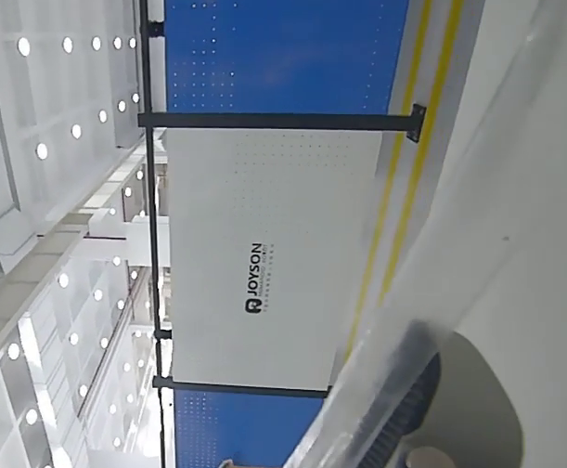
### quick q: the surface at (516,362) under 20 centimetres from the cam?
no

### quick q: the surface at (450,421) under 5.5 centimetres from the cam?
no

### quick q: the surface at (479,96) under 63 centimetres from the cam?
yes

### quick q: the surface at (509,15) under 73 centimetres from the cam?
yes

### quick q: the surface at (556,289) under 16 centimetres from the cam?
no

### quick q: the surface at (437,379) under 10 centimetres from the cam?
yes

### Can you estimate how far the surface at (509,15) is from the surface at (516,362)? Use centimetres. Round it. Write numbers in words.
twenty-one centimetres

